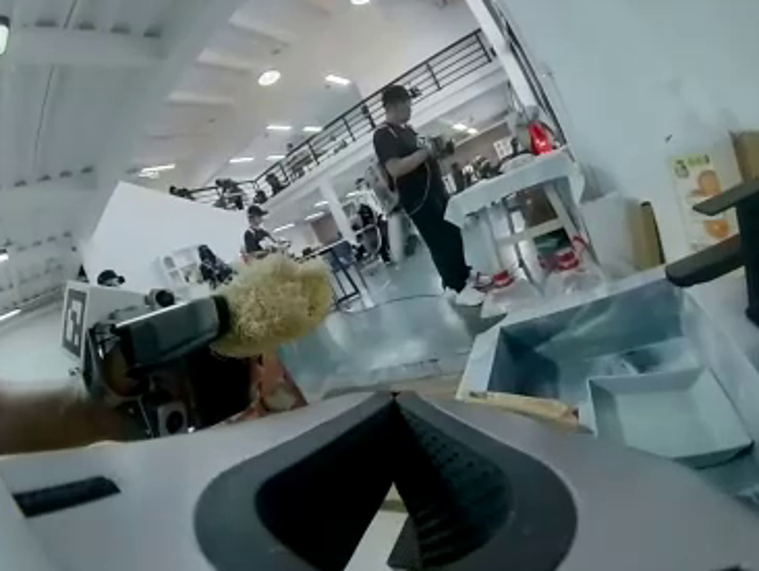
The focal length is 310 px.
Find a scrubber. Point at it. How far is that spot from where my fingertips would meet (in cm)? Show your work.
Where the fingertips would meet: pixel (382, 389), depth ≈ 10.7 cm
Scrubber: pixel (270, 300), depth ≈ 16.3 cm
Forward = object depth − fingertip depth = 16.3 − 10.7 = 5.6 cm
Right of the fingertips ≈ -6.5 cm
Down from the fingertips ≈ -2.1 cm
Distance = √(forward² + right² + down²) = √(5.6² + (-6.5)² + (-2.1)²) = 8.8 cm
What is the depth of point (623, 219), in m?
1.102
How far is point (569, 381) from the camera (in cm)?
52.3
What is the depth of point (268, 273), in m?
0.169
